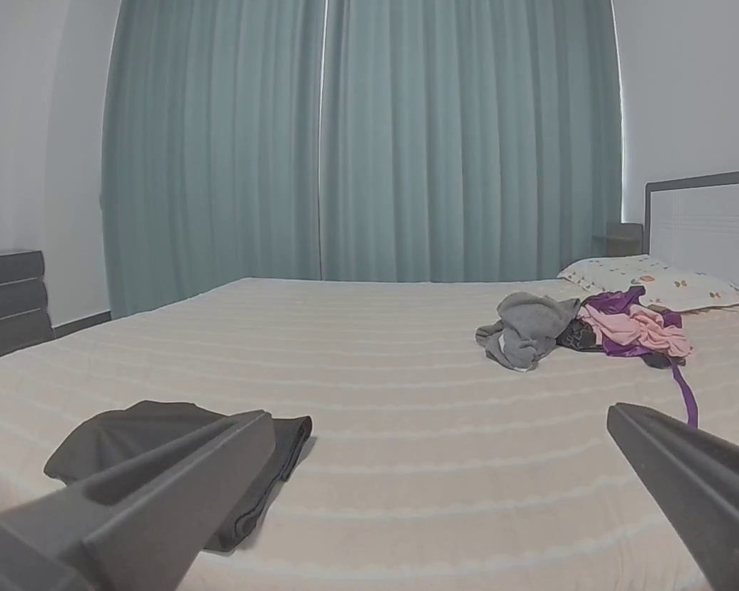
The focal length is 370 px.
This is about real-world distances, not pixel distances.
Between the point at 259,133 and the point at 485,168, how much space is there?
1.282m

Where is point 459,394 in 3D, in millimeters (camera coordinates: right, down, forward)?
(150, 172, 615)

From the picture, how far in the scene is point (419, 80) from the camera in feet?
5.668

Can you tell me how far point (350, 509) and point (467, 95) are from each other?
1.915m

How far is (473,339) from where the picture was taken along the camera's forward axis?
0.875 m

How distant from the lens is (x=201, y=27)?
1.882 metres

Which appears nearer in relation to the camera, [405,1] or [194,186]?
[405,1]

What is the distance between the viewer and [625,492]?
12.99 inches

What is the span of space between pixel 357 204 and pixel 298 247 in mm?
410

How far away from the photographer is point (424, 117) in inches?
69.73

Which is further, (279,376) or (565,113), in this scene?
(565,113)

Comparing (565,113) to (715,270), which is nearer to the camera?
(715,270)

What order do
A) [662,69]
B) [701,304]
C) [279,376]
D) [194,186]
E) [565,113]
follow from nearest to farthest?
[279,376]
[701,304]
[662,69]
[565,113]
[194,186]

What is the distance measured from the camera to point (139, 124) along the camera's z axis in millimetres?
2095

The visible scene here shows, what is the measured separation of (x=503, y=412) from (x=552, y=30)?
2.049m

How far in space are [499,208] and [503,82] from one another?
69.2 cm

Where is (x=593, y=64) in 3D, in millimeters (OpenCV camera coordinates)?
(1214, -1257, 1526)

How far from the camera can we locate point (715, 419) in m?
0.396

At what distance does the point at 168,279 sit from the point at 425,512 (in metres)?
2.367

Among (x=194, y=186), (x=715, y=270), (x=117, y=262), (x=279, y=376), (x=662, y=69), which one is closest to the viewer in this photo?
(x=279, y=376)

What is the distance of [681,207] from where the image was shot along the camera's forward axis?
1.122 meters

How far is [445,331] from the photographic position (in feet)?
3.086

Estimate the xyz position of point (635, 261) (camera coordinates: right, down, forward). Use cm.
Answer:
(110.7, -11.2, 128.8)
